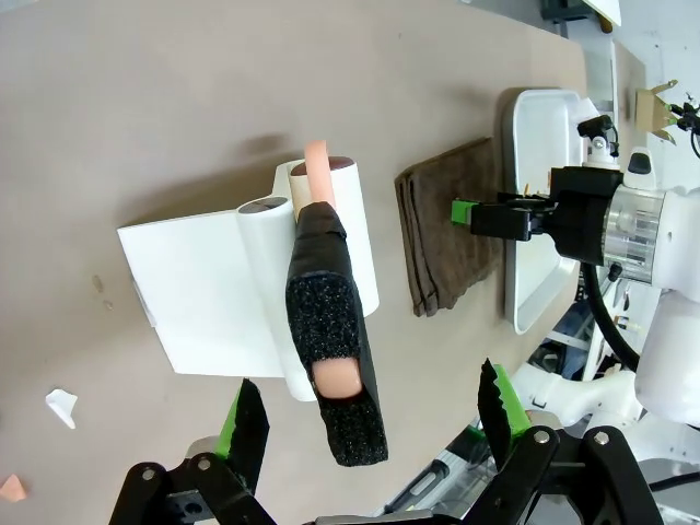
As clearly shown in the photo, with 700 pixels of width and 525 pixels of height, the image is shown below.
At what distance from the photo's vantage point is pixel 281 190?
0.750ft

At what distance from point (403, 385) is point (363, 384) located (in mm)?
324

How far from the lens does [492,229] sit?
1.119 feet

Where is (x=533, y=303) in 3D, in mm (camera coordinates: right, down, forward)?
(306, 36, 645)

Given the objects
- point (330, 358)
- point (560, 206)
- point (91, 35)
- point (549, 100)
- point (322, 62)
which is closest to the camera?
point (330, 358)

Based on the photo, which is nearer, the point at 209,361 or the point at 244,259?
the point at 244,259

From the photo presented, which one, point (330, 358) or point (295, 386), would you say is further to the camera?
point (295, 386)

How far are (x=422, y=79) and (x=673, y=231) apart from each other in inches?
10.17

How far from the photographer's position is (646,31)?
2234 millimetres

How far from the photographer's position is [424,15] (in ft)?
1.049

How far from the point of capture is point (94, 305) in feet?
0.645

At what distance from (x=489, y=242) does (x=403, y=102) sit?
0.735ft

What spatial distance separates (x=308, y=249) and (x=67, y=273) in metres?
0.158

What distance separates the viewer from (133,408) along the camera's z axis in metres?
0.226

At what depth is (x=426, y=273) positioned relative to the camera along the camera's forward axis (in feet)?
1.309

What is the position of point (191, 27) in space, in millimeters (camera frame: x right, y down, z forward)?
(-101, -155, 191)

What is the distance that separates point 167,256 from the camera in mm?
199

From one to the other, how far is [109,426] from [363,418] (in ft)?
0.632

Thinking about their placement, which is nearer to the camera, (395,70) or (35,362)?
(35,362)

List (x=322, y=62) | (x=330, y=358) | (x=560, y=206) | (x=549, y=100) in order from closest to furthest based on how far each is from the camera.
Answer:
1. (x=330, y=358)
2. (x=322, y=62)
3. (x=560, y=206)
4. (x=549, y=100)

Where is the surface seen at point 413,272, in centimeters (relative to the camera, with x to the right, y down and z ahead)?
(5.6, -1.0, 39.2)

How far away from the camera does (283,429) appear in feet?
1.070

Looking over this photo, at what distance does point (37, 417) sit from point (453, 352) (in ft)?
1.499
